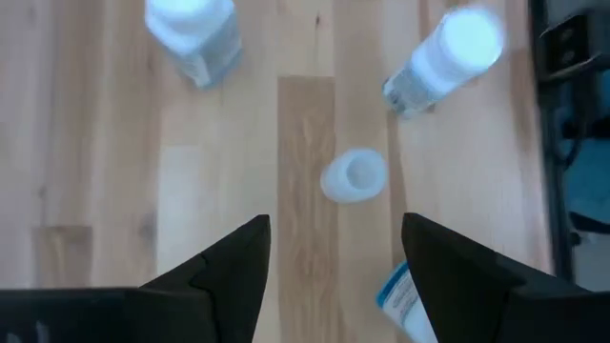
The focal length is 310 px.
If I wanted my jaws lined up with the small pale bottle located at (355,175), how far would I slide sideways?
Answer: 20 mm right
